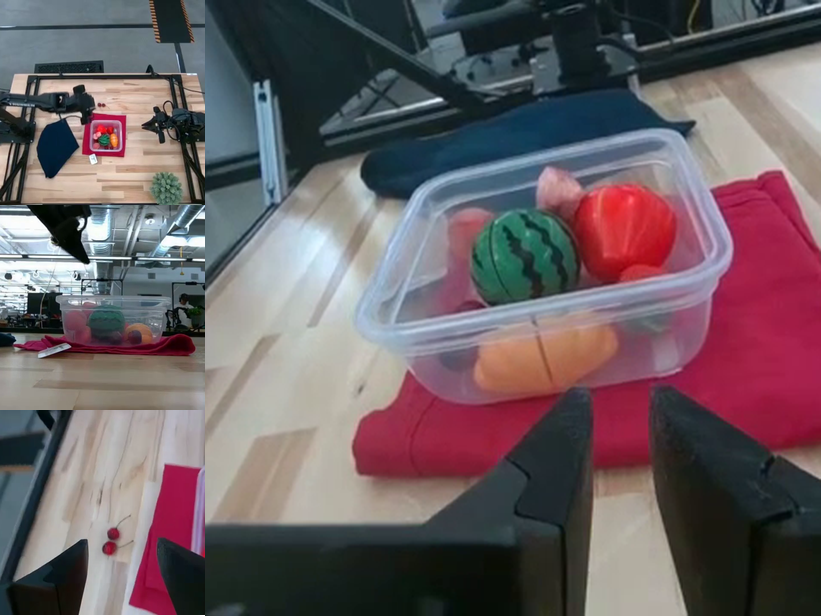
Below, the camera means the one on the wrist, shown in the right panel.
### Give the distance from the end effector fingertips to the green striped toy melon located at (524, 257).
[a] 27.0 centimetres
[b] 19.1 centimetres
[b]

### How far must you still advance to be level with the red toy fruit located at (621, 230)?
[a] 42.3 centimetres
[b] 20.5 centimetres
[b]

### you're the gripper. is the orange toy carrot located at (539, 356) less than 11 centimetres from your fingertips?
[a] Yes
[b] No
[b]

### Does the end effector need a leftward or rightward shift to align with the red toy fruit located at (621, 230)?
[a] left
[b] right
[b]

